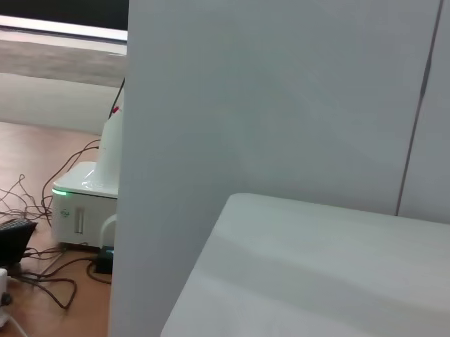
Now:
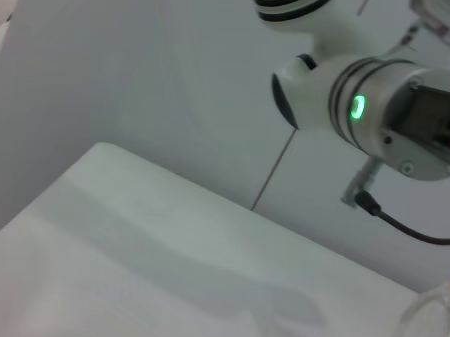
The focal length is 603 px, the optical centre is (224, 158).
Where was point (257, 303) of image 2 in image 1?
[441, 304]
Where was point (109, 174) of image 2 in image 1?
[252, 221]
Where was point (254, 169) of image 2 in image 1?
[387, 176]
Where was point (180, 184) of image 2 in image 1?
[320, 212]
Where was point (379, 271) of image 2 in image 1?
out of view
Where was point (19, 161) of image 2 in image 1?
[166, 235]
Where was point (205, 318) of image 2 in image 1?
[396, 330]
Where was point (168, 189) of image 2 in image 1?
[311, 219]
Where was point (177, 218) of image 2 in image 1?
[330, 244]
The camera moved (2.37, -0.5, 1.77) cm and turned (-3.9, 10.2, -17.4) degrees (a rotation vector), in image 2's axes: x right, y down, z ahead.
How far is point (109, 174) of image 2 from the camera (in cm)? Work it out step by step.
Match in image 1: (252, 221)
Lens distortion: small
Corrected for the turn = (252, 221) rotated by (3.9, -10.2, 17.4) degrees = (132, 170)
Disparity in x = 132 − 109 = 23 px
Pixels from centre = 132 − 224 = -92 px
Depth = (focal length × move right − pixels from centre × move ahead) / disparity = (603 × 2.37 − (-92) × 1.77) / 23 = (1429.11 − (-162.84)) / 23 = 1591.95 / 23 = 69.2 cm
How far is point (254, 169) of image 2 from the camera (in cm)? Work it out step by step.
Match in image 1: (387, 176)
Lens distortion: small
Corrected for the turn = (387, 176) rotated by (3.9, -10.2, 17.4) degrees = (271, 166)
Disparity in x = 271 − 254 = 17 px
Pixels from centre = 271 − 224 = 47 px
Depth = (focal length × move right − pixels from centre × move ahead) / disparity = (603 × 2.37 − 47 × 1.77) / 17 = (1429.11 − 83.19) / 17 = 1345.92 / 17 = 79.2 cm
